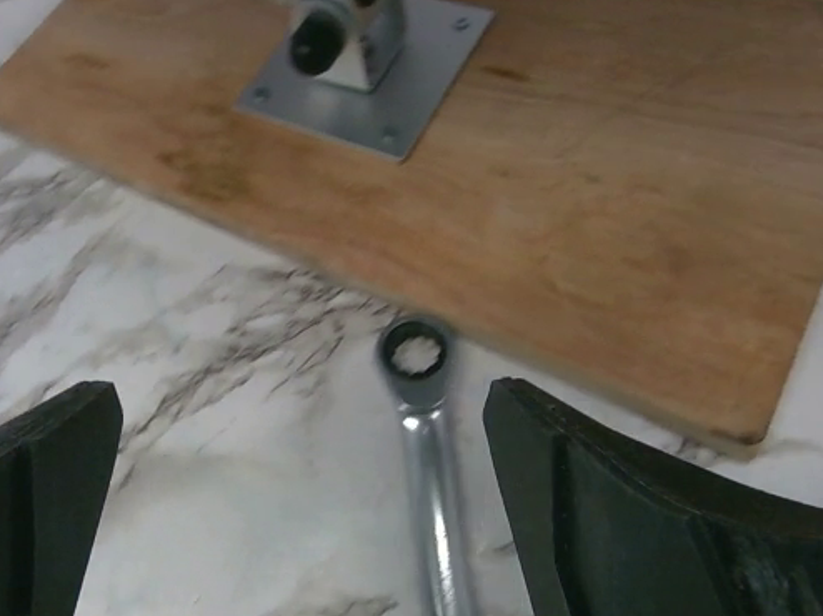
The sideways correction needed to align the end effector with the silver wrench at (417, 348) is 4 centimeters to the right.
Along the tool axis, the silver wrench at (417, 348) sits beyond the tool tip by 8 centimeters.
